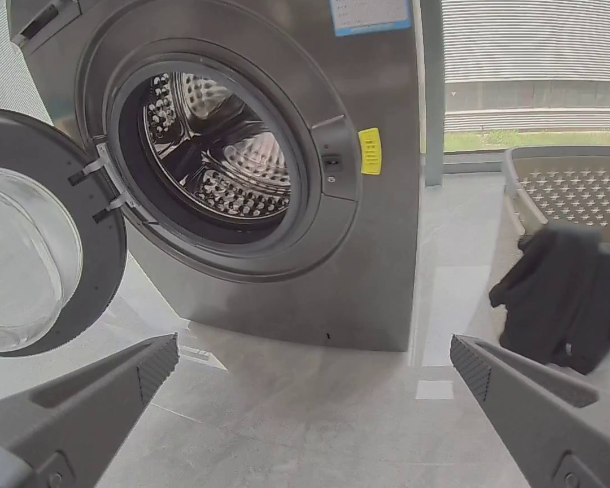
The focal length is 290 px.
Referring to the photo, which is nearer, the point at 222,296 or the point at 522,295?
the point at 522,295

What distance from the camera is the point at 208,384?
649 millimetres

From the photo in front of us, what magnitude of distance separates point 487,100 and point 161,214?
110.4 cm

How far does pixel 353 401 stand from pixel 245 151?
594 mm

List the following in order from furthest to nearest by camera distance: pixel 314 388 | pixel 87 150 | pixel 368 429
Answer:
pixel 314 388 > pixel 368 429 > pixel 87 150

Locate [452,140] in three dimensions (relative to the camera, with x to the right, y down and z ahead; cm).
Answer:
(58.2, -38.9, 102.4)

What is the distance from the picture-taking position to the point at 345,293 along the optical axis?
1.598 feet

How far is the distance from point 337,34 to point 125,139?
0.355 meters

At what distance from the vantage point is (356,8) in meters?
0.196

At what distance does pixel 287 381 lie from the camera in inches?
24.65

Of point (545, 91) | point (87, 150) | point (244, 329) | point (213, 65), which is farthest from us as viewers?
point (545, 91)

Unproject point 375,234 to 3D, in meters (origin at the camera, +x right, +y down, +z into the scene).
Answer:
(0.091, -0.012, 0.379)

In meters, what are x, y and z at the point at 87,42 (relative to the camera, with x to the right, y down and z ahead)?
(-0.286, -0.247, 0.267)

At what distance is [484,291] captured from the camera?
66.4 centimetres

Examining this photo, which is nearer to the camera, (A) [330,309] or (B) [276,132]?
(B) [276,132]

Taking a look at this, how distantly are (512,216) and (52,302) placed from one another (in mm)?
820

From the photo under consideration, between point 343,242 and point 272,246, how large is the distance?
0.111 m

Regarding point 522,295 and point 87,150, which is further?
point 87,150

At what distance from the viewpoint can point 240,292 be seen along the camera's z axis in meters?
0.573

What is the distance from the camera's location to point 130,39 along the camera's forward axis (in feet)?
0.851

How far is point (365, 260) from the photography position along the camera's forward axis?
0.419 metres

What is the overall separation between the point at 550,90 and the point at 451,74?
1.316ft

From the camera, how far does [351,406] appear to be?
1.841 ft
